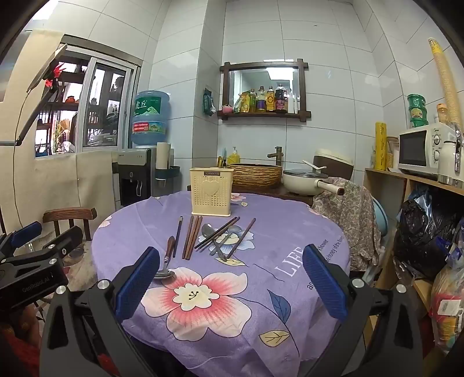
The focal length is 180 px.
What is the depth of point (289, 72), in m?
1.181
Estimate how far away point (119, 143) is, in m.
1.104
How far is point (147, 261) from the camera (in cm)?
9.2
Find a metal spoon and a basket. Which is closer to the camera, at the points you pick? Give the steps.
Metal spoon: pixel (206, 229), depth ≈ 45.1 cm
Basket: pixel (211, 184), depth ≈ 56.7 cm
Comparison: 45.1 < 56.7
Closer to the camera: metal spoon
